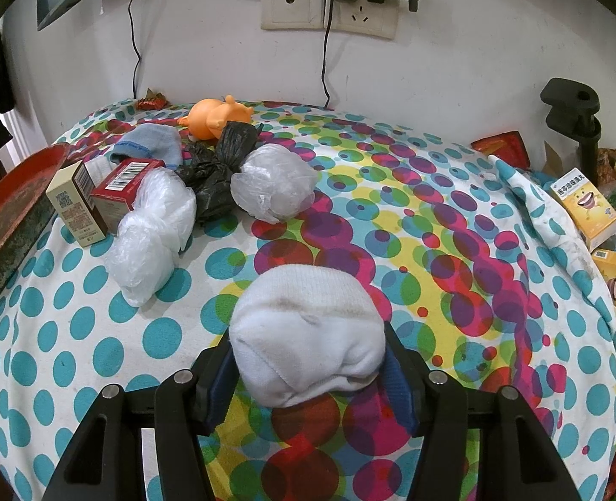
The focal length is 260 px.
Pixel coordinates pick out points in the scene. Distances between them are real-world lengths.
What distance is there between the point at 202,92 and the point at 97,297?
14.18 inches

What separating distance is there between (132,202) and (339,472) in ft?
0.590

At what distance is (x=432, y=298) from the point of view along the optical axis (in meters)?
0.139

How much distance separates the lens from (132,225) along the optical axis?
0.120 metres

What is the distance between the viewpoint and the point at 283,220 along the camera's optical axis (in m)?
0.172

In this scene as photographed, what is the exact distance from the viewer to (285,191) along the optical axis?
0.492 feet

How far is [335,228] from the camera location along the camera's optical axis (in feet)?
0.568

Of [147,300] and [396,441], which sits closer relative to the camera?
[396,441]

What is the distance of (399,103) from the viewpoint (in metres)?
0.284

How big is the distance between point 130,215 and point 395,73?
315 mm

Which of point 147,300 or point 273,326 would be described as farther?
point 147,300

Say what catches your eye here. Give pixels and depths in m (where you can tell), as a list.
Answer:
- black clamp (574, 115)
- orange toy (218, 115): 0.217 m
- black bag (222, 162): 0.179 m
- dotted spread (439, 268): 0.153 m
- blue-grey sock (154, 145): 0.184 m
- red tray (14, 191)

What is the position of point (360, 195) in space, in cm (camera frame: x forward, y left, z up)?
(19.7, -4.0, 4.3)

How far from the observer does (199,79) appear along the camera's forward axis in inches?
12.88

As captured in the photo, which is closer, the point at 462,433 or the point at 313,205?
the point at 462,433

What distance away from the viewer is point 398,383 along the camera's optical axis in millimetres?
75

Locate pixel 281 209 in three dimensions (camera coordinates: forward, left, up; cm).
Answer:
(15.6, 1.6, 2.5)

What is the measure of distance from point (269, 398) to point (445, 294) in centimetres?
11.5
